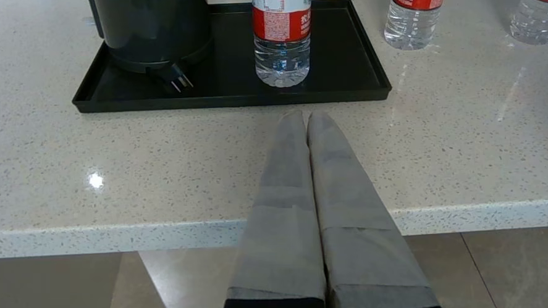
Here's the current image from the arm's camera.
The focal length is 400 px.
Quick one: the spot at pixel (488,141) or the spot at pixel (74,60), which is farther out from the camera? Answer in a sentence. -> Measured from the camera, the farther of the spot at pixel (74,60) and the spot at pixel (488,141) is the spot at pixel (74,60).
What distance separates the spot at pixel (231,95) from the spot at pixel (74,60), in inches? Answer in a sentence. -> The spot at pixel (74,60) lies at a distance from the spot at pixel (231,95) of about 9.7 inches.
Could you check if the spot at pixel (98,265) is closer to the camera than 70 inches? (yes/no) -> Yes
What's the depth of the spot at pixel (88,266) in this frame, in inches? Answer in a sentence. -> The camera sees the spot at pixel (88,266) at a depth of 40.7 inches.
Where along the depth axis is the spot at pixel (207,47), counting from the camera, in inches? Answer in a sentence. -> The spot at pixel (207,47) lies at roughly 20.3 inches from the camera.
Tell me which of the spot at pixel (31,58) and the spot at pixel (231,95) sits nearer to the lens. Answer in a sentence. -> Of the spot at pixel (31,58) and the spot at pixel (231,95), the shallower in depth is the spot at pixel (231,95).
